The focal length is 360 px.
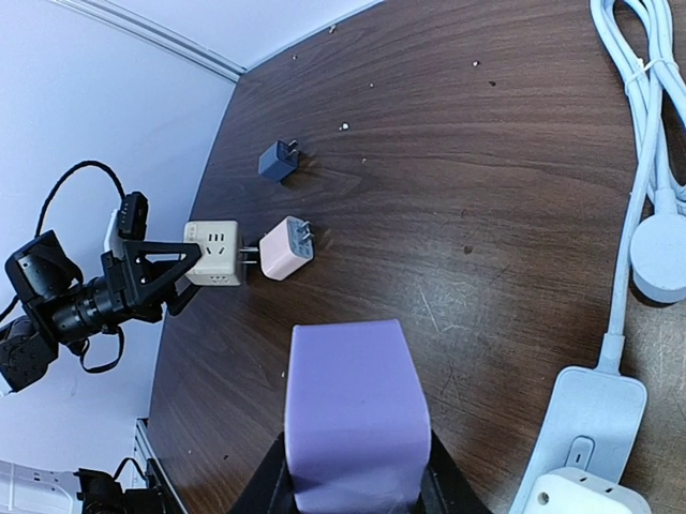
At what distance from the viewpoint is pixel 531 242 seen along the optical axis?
0.614 ft

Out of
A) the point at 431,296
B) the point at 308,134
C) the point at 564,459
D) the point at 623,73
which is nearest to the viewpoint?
the point at 564,459

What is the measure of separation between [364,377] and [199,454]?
17.07 inches

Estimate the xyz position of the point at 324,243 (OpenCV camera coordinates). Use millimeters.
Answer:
(-21, -10, 313)

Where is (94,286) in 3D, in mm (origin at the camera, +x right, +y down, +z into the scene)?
(-264, 33, 315)

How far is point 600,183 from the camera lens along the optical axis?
163 mm

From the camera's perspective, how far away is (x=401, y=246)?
0.25 meters

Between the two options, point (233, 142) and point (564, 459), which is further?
point (233, 142)

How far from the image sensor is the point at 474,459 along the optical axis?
0.579 feet

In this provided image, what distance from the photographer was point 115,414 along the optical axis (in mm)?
567

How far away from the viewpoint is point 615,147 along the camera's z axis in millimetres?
159

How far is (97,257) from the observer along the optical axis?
52.4 centimetres

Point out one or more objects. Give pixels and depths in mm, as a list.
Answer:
- strip (584,418): 122 mm

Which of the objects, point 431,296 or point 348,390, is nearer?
point 348,390

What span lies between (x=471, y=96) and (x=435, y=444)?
23.6 cm

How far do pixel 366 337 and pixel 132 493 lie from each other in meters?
0.56

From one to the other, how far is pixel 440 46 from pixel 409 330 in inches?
9.25

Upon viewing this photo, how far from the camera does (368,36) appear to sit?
1.145 ft
